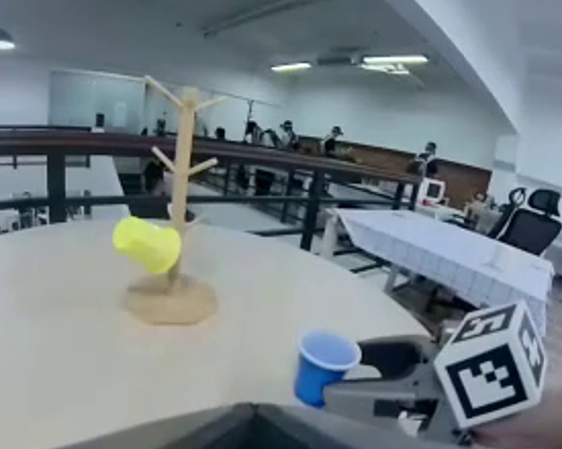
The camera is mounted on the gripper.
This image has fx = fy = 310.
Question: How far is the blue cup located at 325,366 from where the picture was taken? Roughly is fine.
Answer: roughly 1 foot

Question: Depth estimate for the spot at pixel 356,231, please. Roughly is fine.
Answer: roughly 4 feet

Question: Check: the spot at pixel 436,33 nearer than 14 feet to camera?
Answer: yes

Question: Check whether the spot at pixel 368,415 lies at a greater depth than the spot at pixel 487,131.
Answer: no

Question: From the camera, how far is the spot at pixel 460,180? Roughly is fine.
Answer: roughly 17 feet

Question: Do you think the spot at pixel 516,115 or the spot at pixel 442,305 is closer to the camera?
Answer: the spot at pixel 442,305

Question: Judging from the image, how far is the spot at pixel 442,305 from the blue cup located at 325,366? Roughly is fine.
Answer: roughly 8 feet

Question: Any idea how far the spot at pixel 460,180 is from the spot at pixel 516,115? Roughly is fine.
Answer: roughly 5 feet

